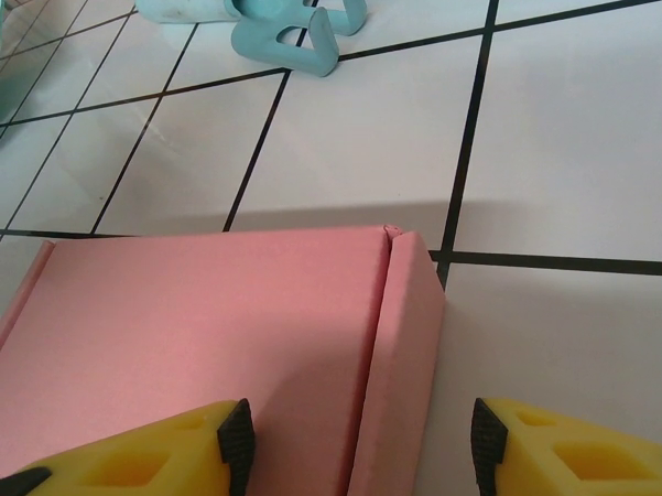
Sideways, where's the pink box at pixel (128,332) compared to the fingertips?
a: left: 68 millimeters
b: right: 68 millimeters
a
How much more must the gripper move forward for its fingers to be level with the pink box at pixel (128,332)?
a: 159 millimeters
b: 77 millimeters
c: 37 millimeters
c
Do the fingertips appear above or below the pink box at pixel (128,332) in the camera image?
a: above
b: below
b
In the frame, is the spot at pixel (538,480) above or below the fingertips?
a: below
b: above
a
